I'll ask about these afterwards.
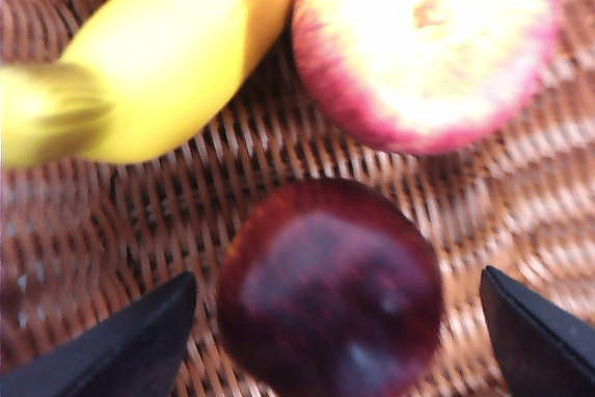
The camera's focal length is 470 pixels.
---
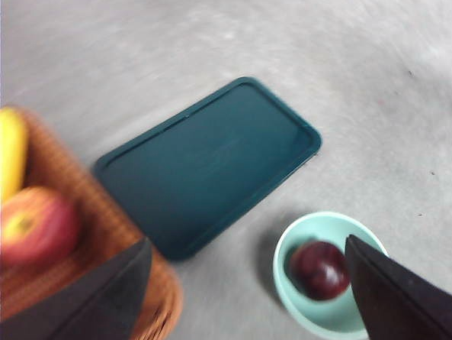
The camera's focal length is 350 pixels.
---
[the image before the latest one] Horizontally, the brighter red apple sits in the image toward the right.
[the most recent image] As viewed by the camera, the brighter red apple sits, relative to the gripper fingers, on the left.
